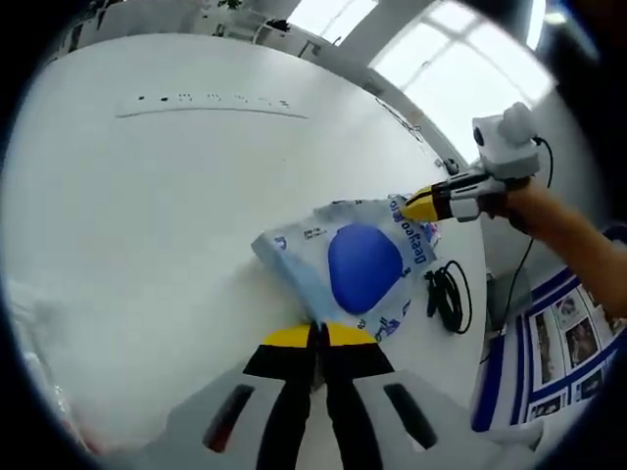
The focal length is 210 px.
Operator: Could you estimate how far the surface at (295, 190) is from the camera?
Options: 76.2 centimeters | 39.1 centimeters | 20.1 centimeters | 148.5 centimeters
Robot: 20.1 centimeters
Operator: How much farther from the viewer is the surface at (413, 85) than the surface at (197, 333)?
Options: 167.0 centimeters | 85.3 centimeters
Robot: 167.0 centimeters
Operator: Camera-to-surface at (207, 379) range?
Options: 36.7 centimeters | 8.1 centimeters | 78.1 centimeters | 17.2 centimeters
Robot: 8.1 centimeters
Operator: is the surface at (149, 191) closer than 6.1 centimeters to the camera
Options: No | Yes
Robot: No
